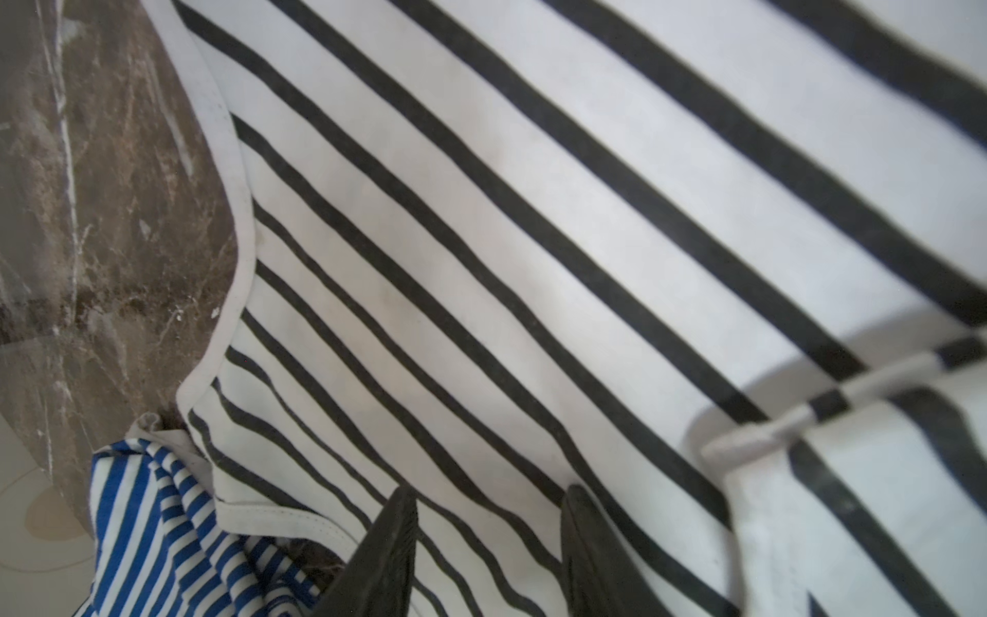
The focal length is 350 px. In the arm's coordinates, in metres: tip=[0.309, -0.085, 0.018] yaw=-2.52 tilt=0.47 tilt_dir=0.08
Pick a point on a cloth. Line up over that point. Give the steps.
Cloth: pixel (598, 225)
Where the gripper would land: (501, 480)
Offset right in the picture ≈ 0.024 m
Offset up in the picture ≈ 0.070 m
Picture right, in the arm's axes = (cos(yaw), sin(yaw)) = (cos(-2.52), sin(-2.52)) = (-0.813, -0.582)
Picture up, in the arm's axes = (-sin(yaw), cos(yaw)) = (0.582, -0.813)
Move = offset right × picture right + offset up × picture up = 0.024 × (-0.813, -0.582) + 0.070 × (0.582, -0.813) = (0.021, -0.071) m
New position = tip + move = (0.309, -0.085) + (0.021, -0.071) = (0.330, -0.156) m
Length of the move = √(0.021² + (-0.071)²) = 0.074 m
Lined up to begin with (within 0.02 m)? 0.074 ≥ 0.02, so no
